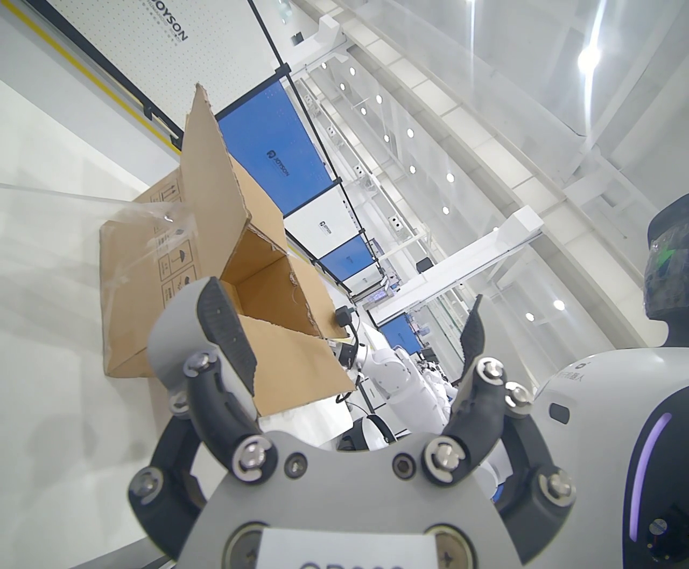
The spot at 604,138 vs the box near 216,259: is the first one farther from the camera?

yes

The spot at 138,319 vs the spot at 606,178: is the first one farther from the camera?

no

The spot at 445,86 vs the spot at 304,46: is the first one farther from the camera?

no

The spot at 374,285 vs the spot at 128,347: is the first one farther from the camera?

yes

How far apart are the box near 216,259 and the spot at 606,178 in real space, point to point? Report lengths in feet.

The distance is about 17.9 ft.

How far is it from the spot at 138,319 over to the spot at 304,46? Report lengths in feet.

28.6 ft

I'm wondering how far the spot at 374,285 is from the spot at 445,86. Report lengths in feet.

15.7 ft or so.

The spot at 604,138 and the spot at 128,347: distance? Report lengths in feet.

Looks like 18.0 ft.

